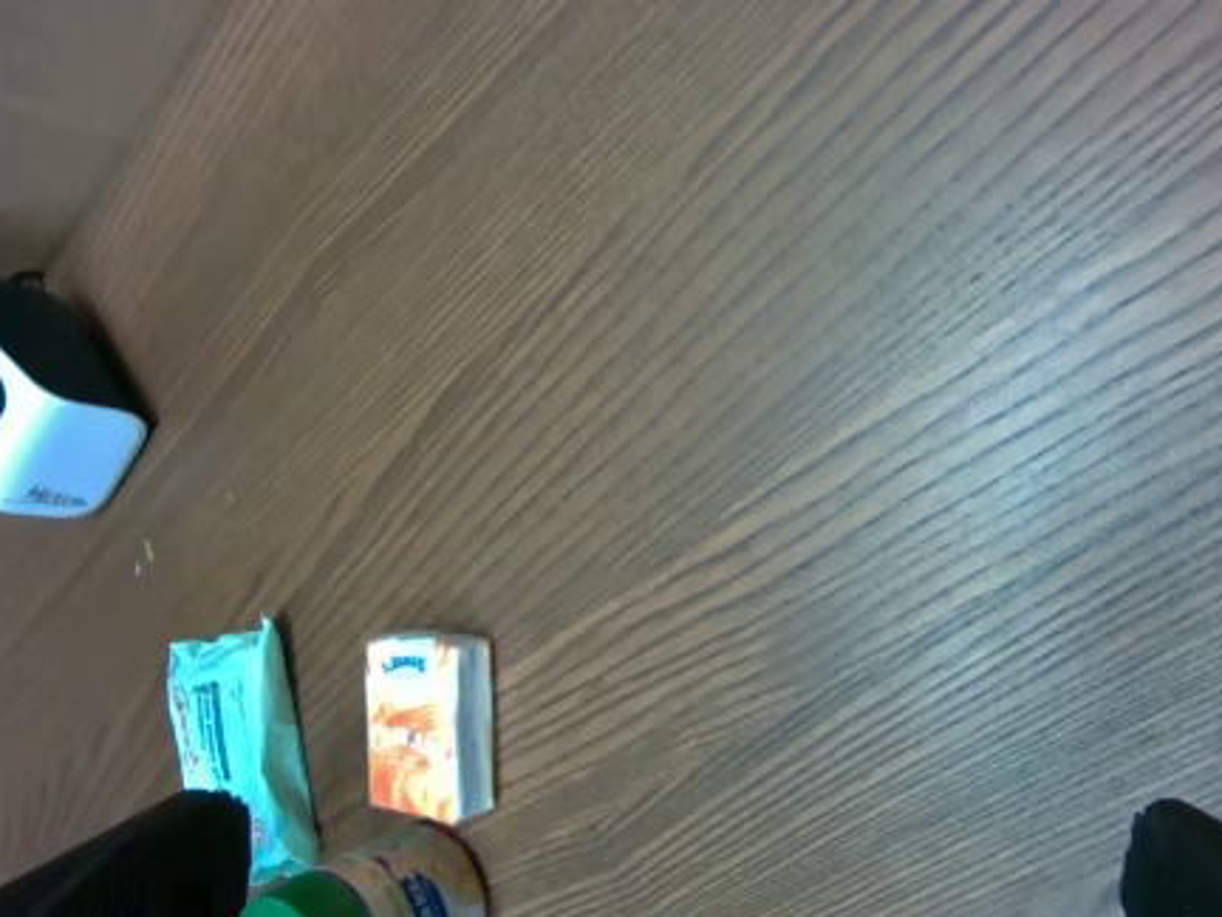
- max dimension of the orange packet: 3.1 inches
